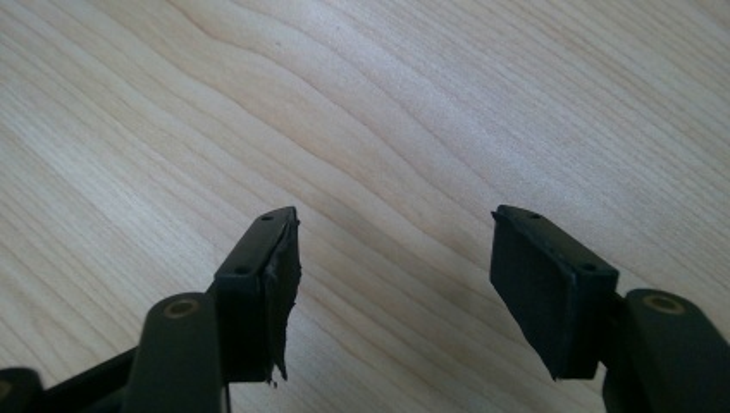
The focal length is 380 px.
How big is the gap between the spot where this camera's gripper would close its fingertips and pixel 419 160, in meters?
0.026

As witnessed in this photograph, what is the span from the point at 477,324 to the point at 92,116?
149 millimetres

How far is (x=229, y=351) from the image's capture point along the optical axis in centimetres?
6.9

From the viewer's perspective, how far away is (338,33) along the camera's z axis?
5.03 inches

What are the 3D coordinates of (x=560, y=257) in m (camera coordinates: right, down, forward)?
(0.037, 0.010, 0.070)

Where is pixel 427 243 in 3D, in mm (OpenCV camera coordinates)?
(21, 12, 122)

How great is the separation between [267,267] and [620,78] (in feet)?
0.418

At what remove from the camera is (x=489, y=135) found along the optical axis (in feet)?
0.405

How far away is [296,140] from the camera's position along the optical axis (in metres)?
0.126

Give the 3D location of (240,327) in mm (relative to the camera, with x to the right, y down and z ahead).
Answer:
(-23, 22, 68)

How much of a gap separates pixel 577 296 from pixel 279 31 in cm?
12.0

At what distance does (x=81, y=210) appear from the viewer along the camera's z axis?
0.415ft

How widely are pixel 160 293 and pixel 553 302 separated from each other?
0.389ft

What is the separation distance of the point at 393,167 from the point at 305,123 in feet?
0.110

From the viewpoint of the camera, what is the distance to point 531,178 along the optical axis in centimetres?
12.2

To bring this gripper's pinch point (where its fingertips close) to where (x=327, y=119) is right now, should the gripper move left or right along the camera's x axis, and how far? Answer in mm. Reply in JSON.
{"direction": "left", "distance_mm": 21}

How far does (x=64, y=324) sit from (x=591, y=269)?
0.505 feet

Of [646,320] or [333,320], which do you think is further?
[333,320]

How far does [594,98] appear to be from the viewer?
12.3 cm

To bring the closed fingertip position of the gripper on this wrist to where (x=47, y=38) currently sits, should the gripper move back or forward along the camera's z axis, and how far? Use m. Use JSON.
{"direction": "forward", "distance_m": 0.021}

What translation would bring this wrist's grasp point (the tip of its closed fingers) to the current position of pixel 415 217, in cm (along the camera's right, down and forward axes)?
(0.8, -0.3, 1.0)

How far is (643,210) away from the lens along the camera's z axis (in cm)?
11.9

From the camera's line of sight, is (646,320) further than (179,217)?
No

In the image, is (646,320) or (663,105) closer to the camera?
(646,320)

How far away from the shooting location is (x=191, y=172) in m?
0.127
